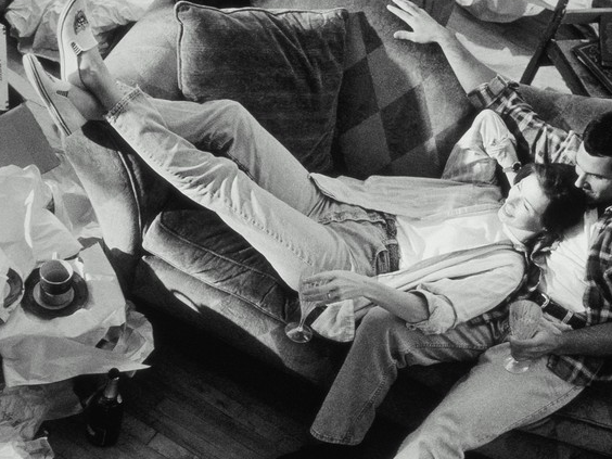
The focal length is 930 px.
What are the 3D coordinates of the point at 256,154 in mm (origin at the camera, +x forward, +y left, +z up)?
(2295, 120, 183)

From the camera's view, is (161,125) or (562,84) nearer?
(161,125)

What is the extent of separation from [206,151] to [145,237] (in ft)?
0.86

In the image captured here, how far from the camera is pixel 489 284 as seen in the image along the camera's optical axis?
2.18 meters

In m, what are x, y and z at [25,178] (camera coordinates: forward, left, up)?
(2.32, 0.68, 0.12)

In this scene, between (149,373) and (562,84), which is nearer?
(149,373)

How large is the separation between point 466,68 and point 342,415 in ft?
3.20

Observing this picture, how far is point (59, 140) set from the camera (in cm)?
296

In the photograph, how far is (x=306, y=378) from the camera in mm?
2280

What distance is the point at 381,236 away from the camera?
240 centimetres

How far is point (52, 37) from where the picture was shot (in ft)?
10.6

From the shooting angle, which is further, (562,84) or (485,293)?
(562,84)

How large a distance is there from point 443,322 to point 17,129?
54.8 inches

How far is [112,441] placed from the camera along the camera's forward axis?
90.5 inches

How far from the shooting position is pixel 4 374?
6.97ft

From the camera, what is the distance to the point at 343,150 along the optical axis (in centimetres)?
261

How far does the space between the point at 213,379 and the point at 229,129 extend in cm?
69

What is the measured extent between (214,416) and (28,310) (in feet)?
1.86

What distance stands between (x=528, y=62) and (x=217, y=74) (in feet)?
5.63

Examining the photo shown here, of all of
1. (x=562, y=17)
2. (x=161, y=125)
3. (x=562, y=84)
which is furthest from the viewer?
(x=562, y=84)

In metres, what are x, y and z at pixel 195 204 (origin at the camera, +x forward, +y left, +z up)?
(2.36, 0.27, 0.06)

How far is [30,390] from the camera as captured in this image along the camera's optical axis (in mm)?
2199

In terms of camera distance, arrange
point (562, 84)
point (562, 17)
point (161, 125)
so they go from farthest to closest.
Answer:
1. point (562, 84)
2. point (562, 17)
3. point (161, 125)
